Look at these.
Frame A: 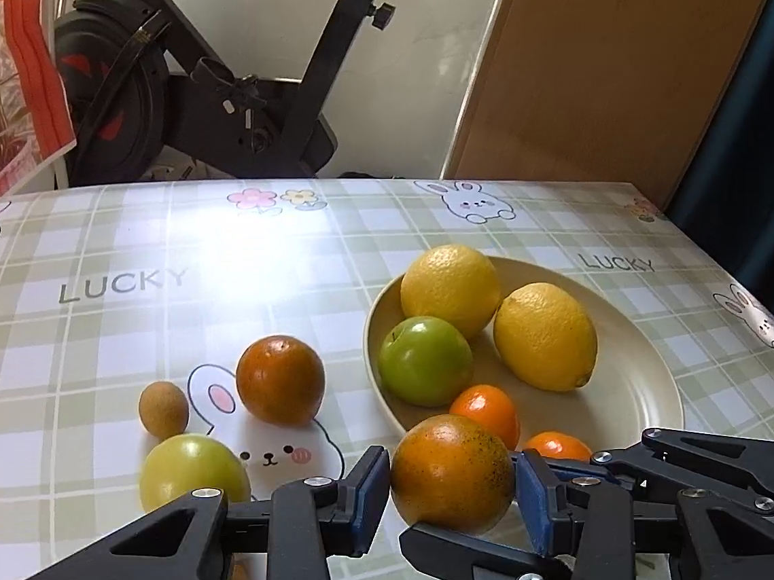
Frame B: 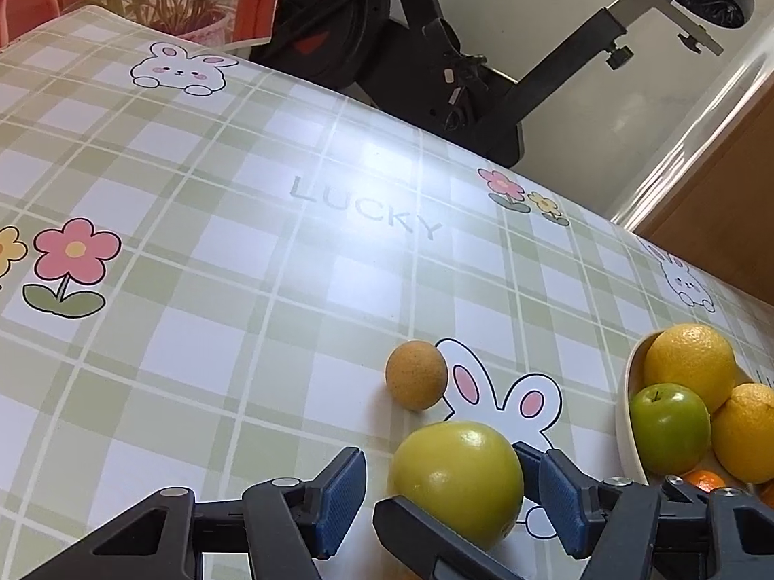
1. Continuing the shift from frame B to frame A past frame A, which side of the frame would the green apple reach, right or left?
left
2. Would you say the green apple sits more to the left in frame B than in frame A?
no
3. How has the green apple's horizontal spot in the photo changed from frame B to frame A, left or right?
left
